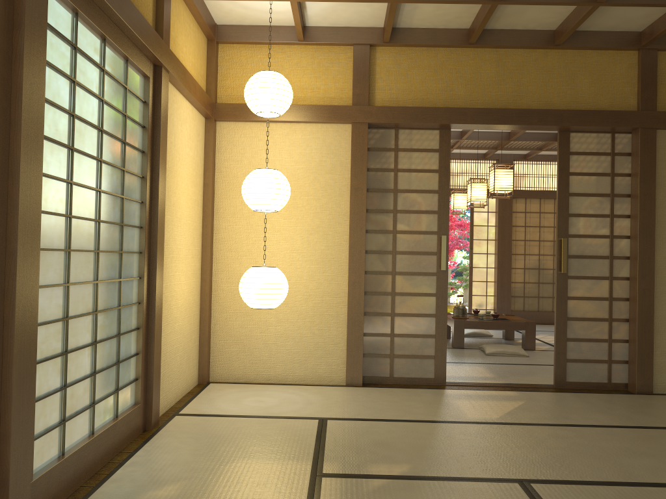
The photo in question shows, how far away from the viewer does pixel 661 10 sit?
14.5 ft

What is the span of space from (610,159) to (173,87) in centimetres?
368

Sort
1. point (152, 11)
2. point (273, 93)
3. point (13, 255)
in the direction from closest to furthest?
point (13, 255), point (152, 11), point (273, 93)

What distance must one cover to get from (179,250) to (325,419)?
1.59 m

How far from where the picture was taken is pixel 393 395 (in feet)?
14.9

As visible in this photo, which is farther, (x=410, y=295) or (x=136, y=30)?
(x=410, y=295)

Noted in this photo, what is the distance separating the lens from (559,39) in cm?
474

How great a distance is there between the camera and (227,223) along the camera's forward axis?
16.2 ft

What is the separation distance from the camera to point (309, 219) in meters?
4.93

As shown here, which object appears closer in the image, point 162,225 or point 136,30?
point 136,30

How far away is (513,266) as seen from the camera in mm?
10218

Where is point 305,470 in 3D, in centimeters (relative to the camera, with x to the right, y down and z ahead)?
(-14, 110, 287)

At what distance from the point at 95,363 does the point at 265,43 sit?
3.19 meters

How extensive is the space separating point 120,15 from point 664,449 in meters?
3.79

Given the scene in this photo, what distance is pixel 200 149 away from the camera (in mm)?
4730

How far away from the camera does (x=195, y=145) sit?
456cm

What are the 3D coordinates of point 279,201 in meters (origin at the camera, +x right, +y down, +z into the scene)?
(-0.38, -0.34, 4.16)

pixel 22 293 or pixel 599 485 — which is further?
pixel 599 485

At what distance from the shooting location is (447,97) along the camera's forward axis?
16.2ft

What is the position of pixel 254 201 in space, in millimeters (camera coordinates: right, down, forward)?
(-560, -346, 4124)

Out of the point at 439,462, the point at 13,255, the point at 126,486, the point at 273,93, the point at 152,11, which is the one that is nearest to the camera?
the point at 13,255

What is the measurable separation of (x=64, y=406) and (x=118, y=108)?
1.52 meters

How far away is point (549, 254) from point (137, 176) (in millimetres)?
8481
